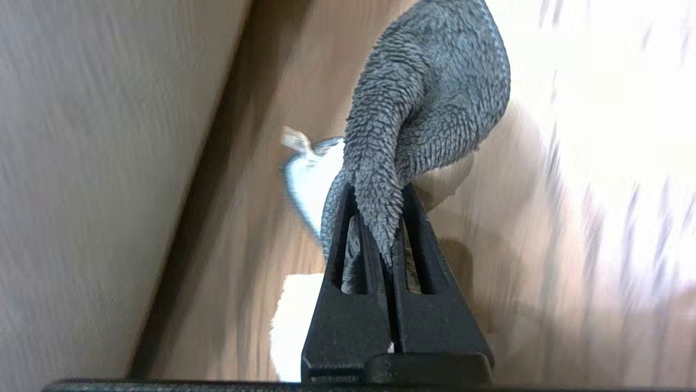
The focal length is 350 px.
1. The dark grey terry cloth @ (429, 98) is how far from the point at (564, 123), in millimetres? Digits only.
65
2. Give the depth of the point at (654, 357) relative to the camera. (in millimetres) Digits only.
136
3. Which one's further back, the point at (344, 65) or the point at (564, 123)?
point at (344, 65)
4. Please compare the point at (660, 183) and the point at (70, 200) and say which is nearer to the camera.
point at (660, 183)
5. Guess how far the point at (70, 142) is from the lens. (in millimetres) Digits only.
149
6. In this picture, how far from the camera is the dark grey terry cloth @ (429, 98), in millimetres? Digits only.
131
